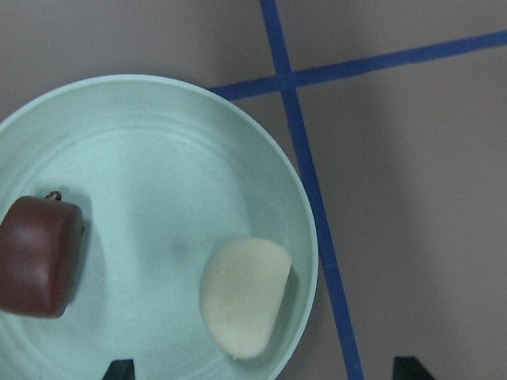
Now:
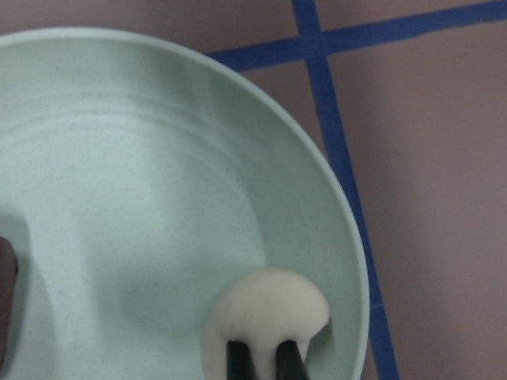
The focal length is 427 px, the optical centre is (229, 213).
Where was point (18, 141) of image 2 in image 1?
[86, 145]
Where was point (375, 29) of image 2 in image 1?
[331, 69]
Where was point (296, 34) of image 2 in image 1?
[274, 74]
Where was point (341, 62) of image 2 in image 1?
[306, 92]
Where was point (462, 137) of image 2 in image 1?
[396, 146]
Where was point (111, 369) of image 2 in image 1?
[142, 300]
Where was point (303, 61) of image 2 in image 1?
[279, 92]
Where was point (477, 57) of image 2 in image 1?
[408, 88]
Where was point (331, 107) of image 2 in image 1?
[298, 124]
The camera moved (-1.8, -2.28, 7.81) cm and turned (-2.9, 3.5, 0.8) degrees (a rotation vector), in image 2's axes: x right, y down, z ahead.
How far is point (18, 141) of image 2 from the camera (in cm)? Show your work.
In image 1: (86, 145)
Lens distortion: small
Without the rotation = (86, 145) rotated by (2.9, -3.5, -0.8) degrees = (54, 123)
Disparity in x = 54 - 18 = 36 px
Pixels from centre = 54 - 229 = -175 px
Depth = (focal length * move right - pixels from centre * move ahead) / disparity = (427 * (-1.8) - (-175) * 7.81) / 36 = (-768.6 - (-1366.75)) / 36 = 598.15 / 36 = 16.6 cm
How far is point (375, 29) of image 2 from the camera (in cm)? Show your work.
In image 1: (331, 69)
Lens distortion: small
Without the rotation = (331, 69) rotated by (2.9, -3.5, -0.8) degrees = (303, 45)
Disparity in x = 303 - 375 = -72 px
Pixels from centre = 303 - 229 = 74 px
Depth = (focal length * move right - pixels from centre * move ahead) / disparity = (427 * (-1.8) - 74 * 7.81) / (-72) = (-768.6 - 577.94) / (-72) = -1346.54 / (-72) = 18.7 cm
